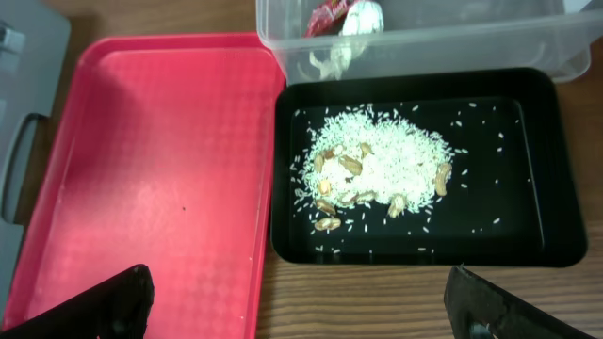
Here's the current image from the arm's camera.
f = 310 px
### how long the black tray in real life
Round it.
0.27m

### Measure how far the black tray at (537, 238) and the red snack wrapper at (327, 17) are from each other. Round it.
0.33m

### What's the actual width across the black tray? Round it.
0.19m

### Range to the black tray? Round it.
0.29m

